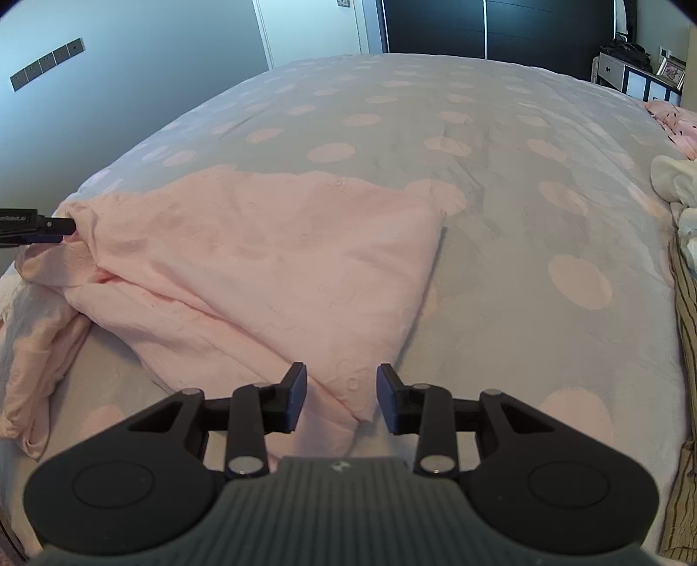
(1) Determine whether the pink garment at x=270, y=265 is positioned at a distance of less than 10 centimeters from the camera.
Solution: No
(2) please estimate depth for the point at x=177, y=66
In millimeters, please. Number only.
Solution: 1439
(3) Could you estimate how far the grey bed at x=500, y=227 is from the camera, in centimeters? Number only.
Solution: 30.4
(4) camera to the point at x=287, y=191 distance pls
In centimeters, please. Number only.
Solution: 31.4
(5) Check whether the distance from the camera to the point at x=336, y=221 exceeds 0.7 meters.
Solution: No
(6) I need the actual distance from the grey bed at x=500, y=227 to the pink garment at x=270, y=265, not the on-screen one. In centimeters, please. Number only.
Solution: 23.0
